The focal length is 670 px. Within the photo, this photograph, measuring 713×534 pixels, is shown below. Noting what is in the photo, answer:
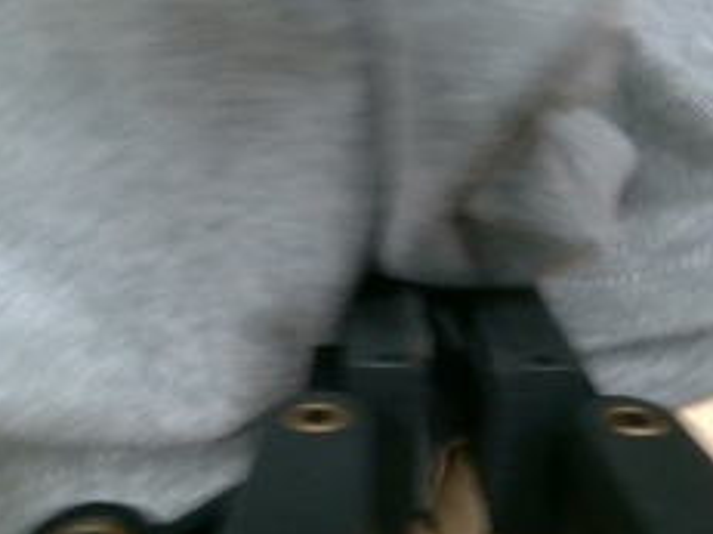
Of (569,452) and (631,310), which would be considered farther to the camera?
(631,310)

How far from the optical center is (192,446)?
9.1 cm

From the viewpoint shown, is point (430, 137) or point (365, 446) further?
point (430, 137)

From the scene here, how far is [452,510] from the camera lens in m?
0.092

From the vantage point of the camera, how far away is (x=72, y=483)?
0.088m

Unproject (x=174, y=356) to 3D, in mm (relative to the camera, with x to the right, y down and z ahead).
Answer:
(-24, 12, 91)

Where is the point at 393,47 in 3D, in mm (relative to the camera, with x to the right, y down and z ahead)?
(5, -29, 90)

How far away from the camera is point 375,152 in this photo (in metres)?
0.091

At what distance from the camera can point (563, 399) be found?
7.4 centimetres

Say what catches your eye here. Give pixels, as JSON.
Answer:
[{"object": "garment", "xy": [41, 155]}]

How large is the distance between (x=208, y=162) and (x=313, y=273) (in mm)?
20

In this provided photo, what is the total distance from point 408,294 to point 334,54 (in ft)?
0.111

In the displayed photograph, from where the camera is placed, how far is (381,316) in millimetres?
88

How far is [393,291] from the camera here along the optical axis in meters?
0.095

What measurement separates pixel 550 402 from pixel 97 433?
0.058 m

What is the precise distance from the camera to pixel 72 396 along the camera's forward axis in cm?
8.8

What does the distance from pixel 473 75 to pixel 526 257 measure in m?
0.026
